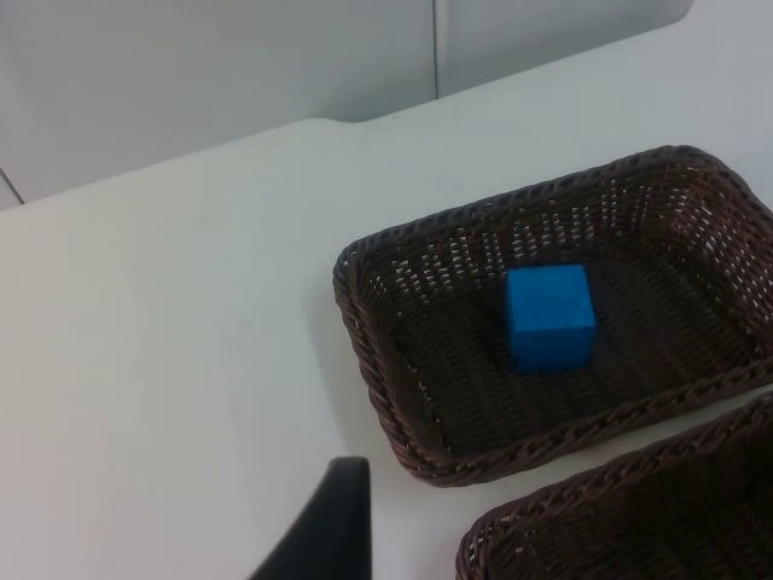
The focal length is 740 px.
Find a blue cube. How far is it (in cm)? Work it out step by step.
Pixel: (551, 317)
Opposite edges: (547, 266), (555, 369)
Size in pixels = √((555 − 547)² + (369 − 266)²) = 103 px
Actual size ≈ 7.0 cm
Depth = focal length × actual size / size in pixels = 740 × 7.0 / 103 = 50.3 cm
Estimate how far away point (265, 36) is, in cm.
62.2
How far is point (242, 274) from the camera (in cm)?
59.1
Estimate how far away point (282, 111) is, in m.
0.68
